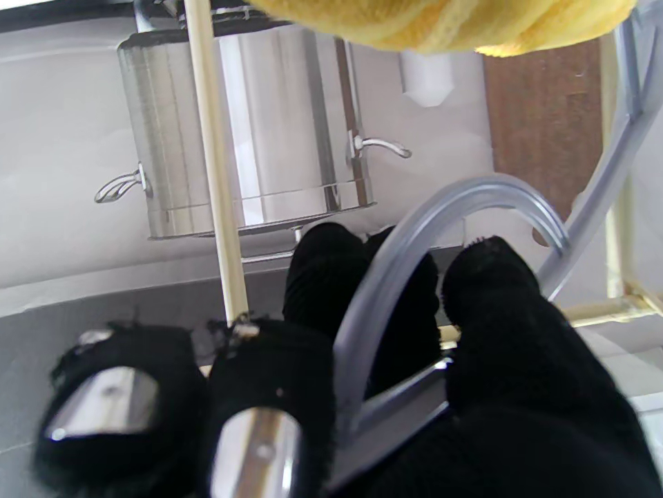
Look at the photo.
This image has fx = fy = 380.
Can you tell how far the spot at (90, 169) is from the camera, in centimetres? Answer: roughly 43.8 centimetres
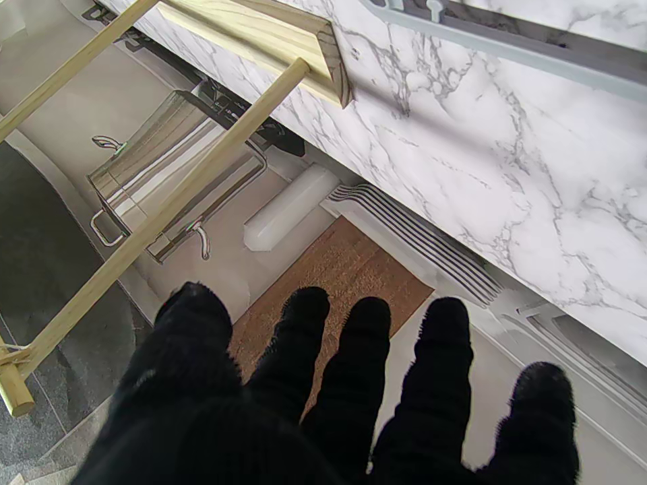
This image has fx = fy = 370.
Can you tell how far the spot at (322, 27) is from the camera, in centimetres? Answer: roughly 27.5 centimetres
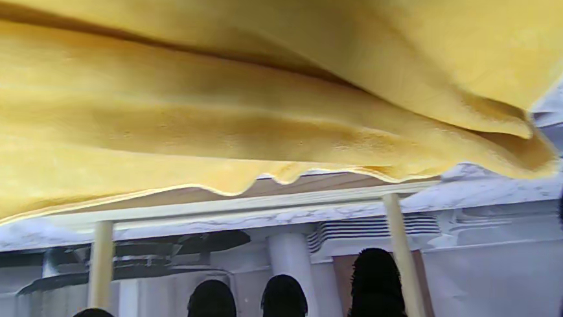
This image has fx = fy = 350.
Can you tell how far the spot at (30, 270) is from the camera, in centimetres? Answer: roughly 44.3 centimetres
